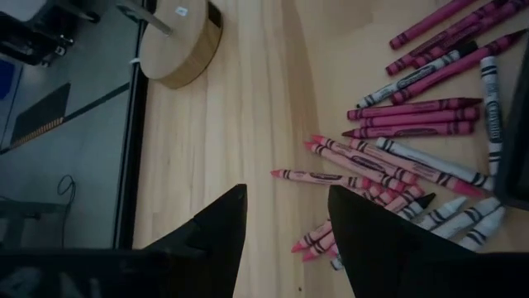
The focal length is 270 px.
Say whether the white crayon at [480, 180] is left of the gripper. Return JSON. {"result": false}
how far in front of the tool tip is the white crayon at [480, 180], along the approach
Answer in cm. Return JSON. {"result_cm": 6.0}
